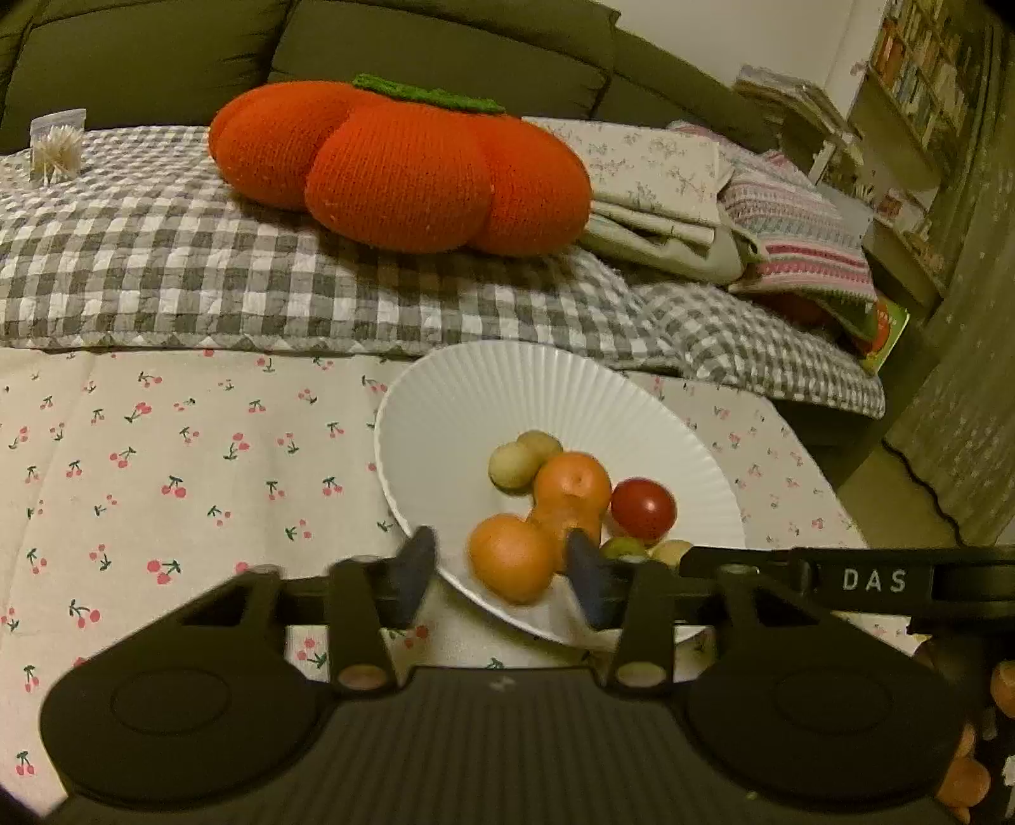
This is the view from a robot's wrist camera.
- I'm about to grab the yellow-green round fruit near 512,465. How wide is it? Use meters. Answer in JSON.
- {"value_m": 0.025}
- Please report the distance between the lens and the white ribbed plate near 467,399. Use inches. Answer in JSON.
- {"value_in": 10.8}
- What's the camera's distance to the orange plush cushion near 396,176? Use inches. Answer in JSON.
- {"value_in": 10.4}
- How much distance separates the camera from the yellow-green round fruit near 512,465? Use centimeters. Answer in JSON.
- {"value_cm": 24.8}
